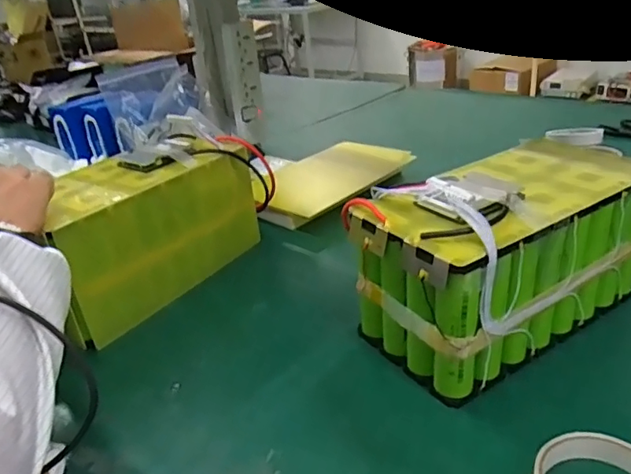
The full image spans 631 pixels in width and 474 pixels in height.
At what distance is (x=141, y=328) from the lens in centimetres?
58.7

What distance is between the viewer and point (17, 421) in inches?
11.32

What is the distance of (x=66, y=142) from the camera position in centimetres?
104.8

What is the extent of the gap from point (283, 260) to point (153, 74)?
44.8 centimetres

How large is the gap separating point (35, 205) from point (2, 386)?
258 millimetres

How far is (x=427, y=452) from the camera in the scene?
0.410m

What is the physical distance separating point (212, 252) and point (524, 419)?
0.406 meters

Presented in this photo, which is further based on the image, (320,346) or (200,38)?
(200,38)

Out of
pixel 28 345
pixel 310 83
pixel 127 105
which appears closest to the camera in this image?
pixel 28 345

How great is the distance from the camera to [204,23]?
958 mm

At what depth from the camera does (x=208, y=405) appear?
0.481 metres

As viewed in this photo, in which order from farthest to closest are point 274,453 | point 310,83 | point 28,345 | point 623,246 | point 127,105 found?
point 310,83 > point 127,105 > point 623,246 > point 274,453 > point 28,345

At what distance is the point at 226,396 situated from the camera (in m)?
0.489

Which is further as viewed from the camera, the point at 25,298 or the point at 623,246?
the point at 623,246

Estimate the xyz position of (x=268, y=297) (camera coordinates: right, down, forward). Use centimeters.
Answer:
(-5.6, 7.2, 63.2)

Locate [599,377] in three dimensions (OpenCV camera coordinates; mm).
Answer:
(266, 132, 495)

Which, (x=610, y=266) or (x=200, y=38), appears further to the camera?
(x=200, y=38)

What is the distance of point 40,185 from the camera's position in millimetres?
507

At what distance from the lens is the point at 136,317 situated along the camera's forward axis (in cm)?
59.3

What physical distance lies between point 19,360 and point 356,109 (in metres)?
1.091

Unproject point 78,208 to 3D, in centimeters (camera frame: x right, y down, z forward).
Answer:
(-24.5, -3.0, 54.3)

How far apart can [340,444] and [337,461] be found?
1.7 cm

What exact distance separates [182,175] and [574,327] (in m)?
0.447
